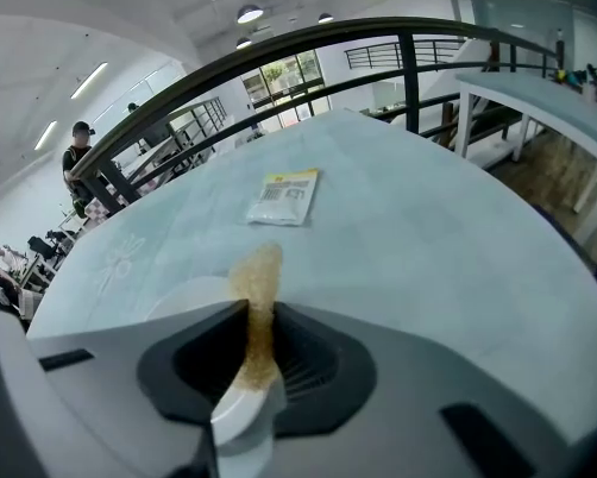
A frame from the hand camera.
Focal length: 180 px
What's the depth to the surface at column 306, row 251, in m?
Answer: 0.179 m.
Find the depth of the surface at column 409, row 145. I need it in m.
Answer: 0.239 m.
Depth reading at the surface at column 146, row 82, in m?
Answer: 2.265 m.
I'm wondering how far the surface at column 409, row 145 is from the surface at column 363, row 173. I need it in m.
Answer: 0.101 m.
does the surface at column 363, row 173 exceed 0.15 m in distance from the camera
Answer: Yes.
